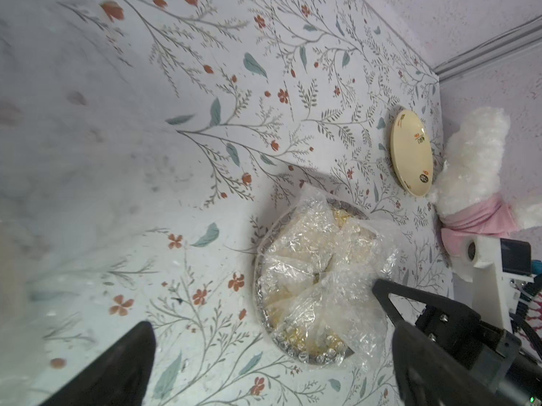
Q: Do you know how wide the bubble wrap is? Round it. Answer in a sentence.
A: The real width of the bubble wrap is roughly 12 cm.
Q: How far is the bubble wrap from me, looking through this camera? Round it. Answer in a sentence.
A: The estimated depth of the bubble wrap from the camera is 24 cm.
